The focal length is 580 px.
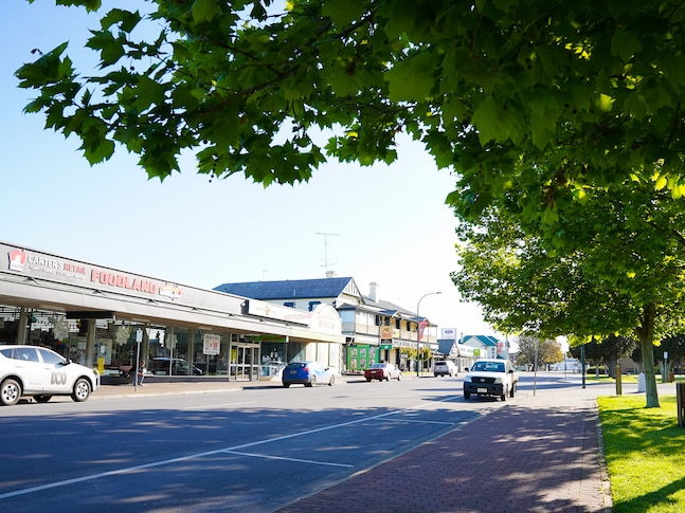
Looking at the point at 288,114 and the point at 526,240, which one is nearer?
the point at 288,114

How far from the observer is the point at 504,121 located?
112 inches

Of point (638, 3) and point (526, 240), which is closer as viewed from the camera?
point (638, 3)

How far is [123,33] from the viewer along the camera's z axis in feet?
12.2

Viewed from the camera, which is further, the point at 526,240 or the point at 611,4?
the point at 526,240

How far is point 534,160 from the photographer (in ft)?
22.3

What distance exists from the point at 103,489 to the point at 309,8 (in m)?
6.07

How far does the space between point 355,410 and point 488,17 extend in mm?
16811

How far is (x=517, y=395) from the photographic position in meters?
29.3

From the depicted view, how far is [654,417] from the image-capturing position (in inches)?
630

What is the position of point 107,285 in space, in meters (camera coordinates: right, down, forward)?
(-9.97, 1.21, 25.36)

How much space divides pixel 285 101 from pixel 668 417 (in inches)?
633

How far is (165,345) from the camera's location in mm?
34468

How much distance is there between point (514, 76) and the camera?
112 inches

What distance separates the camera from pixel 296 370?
3264 centimetres

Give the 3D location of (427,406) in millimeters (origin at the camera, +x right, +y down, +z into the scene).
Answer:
(3055, 5402, 20841)

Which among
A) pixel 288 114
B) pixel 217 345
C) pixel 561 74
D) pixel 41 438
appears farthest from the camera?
pixel 217 345

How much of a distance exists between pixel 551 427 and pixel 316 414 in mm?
6510

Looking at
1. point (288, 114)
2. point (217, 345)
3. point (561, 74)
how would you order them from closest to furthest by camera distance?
point (561, 74)
point (288, 114)
point (217, 345)

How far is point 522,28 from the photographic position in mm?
2901

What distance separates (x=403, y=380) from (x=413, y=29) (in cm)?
4637

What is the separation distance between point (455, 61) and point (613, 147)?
2.69 m

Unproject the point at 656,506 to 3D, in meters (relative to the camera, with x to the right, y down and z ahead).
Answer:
(3.45, 2.74, 6.23)
